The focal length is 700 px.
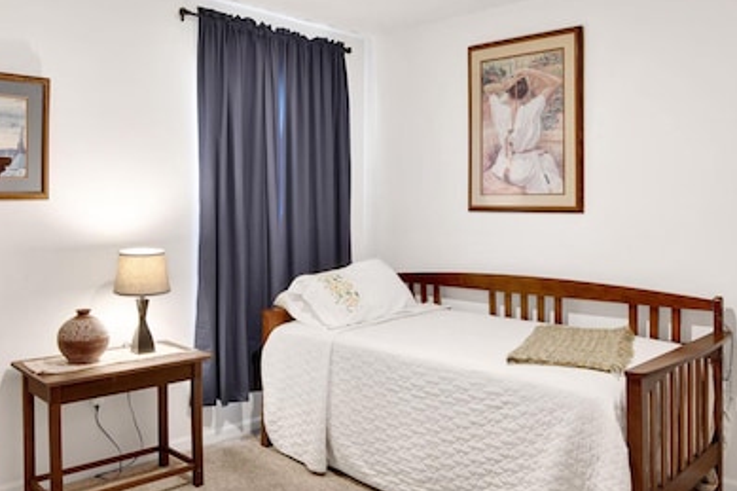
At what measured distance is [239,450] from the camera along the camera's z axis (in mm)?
3548

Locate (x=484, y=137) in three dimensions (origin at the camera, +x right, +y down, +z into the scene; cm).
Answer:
(63, -59, 377)

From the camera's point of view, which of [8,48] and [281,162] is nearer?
[8,48]

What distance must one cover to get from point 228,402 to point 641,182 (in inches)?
89.8

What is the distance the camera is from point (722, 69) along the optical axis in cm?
294

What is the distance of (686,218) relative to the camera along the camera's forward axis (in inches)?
121

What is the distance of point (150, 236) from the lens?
133 inches

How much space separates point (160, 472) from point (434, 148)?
2232mm

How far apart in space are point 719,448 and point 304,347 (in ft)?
6.04

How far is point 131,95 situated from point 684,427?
9.05 ft

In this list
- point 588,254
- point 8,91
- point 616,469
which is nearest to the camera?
point 616,469

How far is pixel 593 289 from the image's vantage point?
334 centimetres

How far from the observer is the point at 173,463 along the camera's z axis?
133 inches

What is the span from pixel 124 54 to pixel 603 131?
2.29 m

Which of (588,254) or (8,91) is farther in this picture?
(588,254)

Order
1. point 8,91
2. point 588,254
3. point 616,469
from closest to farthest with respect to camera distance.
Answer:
point 616,469, point 8,91, point 588,254

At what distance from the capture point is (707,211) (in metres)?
3.02

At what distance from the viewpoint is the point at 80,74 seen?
308 centimetres

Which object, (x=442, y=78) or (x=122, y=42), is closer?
(x=122, y=42)

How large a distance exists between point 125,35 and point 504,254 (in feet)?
7.19

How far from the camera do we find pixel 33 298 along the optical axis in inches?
117

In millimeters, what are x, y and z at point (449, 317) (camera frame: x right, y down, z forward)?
(414, 363, 3583)

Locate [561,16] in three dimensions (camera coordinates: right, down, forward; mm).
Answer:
(961, -1142, 3431)
